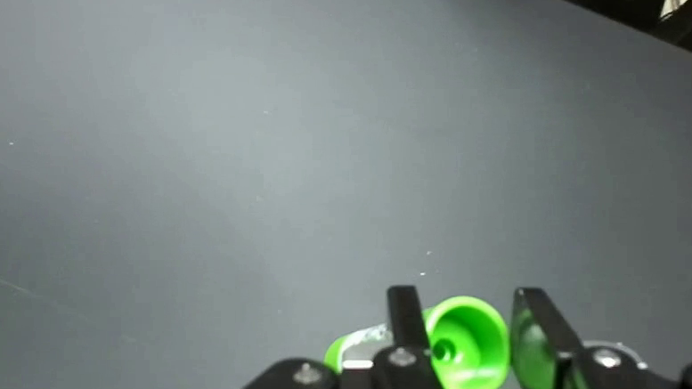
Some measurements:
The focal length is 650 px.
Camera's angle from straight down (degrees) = 21
